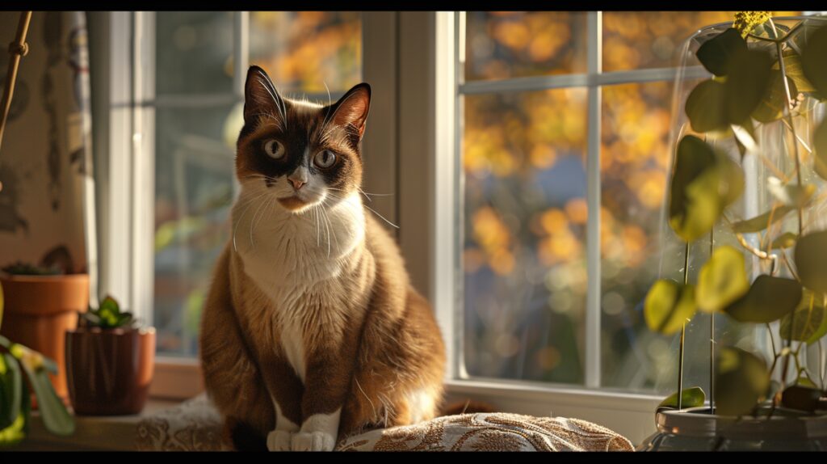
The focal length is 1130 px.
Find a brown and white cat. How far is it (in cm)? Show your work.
Pixel: (312, 288)
Edge pixels: (256, 66), (333, 447)
Span in pixels = sqrt((333 - 256)^2 + (447 - 66)^2) = 389 px
Real span: about 39.7 cm
Depth = focal length * real span / span in pixels = 1130 * 39.7 / 389 = 115.3 cm
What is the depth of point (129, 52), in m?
1.573
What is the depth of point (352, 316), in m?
1.167
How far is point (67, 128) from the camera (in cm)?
147.6
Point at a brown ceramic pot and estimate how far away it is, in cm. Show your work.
Pixel: (110, 369)
Edge pixels: (76, 414), (141, 328)
Span in pixels = sqrt((141 - 76)^2 + (414 - 328)^2) = 108 px
Real span: about 13.2 cm
Depth = focal length * real span / span in pixels = 1130 * 13.2 / 108 = 138.1 cm
